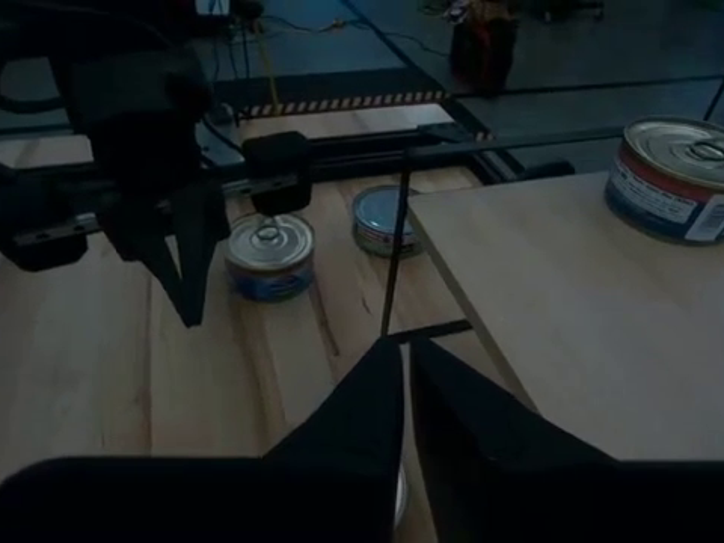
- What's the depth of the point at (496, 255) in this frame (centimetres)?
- ~27.0cm
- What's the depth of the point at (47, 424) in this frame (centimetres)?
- ~33.6cm
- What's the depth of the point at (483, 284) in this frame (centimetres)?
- ~25.3cm
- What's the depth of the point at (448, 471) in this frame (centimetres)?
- ~7.3cm
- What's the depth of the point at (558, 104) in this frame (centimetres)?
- ~276.7cm
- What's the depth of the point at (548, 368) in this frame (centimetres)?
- ~21.5cm
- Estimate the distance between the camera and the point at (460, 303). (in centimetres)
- ~25.2cm
